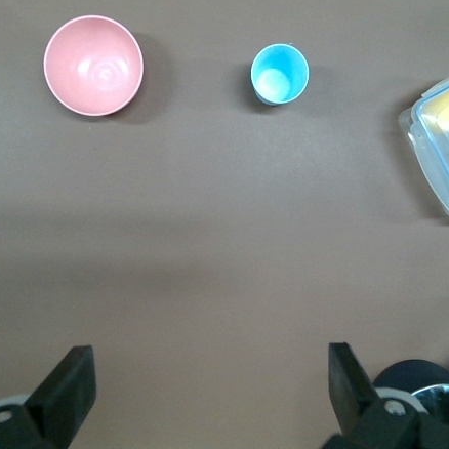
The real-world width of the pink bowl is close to 137 mm.
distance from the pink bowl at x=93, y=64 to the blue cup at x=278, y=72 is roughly 273 mm
